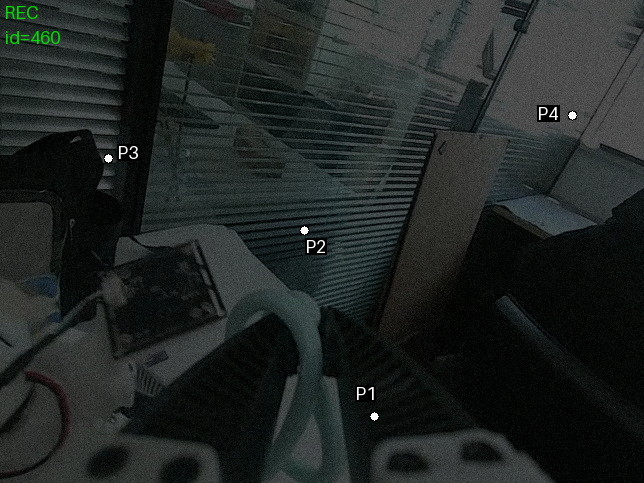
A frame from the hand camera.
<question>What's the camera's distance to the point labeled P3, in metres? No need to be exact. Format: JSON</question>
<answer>{"estimate_m": 0.7}</answer>
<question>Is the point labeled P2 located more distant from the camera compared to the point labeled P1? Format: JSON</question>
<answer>{"estimate": true}</answer>
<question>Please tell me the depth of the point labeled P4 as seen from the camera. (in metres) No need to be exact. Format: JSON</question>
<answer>{"estimate_m": 1.7}</answer>
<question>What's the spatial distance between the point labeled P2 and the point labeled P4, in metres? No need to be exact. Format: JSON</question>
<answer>{"estimate_m": 1.3}</answer>
